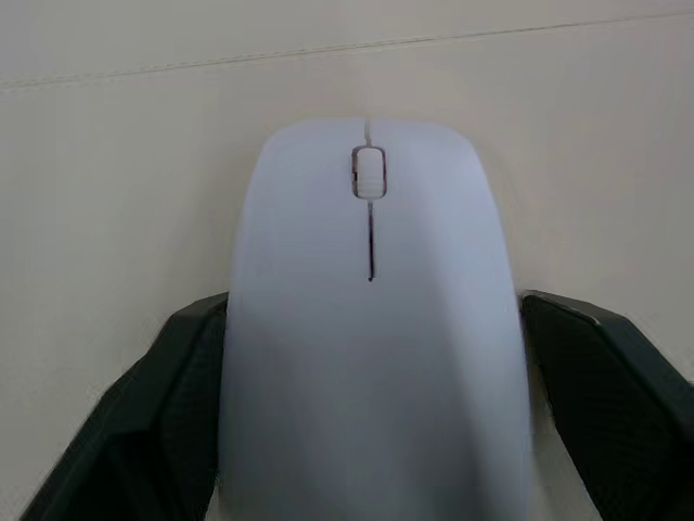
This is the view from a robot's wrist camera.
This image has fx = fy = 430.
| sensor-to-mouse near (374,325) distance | 7.6 cm |
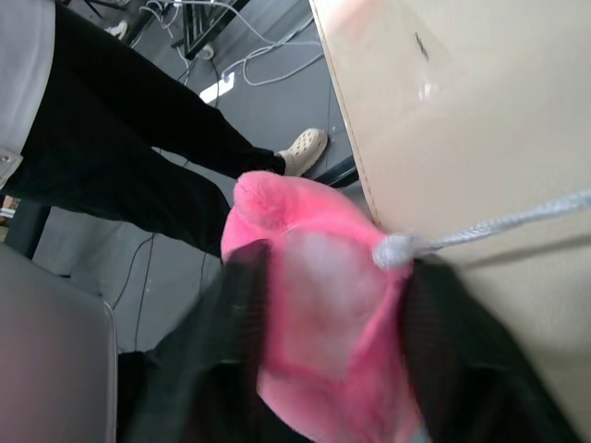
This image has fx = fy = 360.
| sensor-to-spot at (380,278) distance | 8.8 cm |
